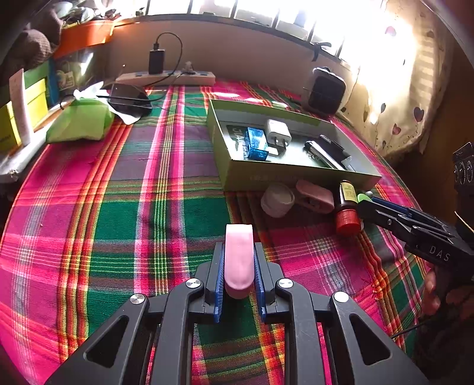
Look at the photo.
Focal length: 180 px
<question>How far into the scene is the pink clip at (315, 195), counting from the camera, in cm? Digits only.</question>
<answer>16.1</answer>
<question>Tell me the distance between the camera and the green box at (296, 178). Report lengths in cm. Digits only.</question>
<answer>17.0</answer>
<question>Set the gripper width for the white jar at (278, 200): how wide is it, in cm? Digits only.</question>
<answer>2.7</answer>
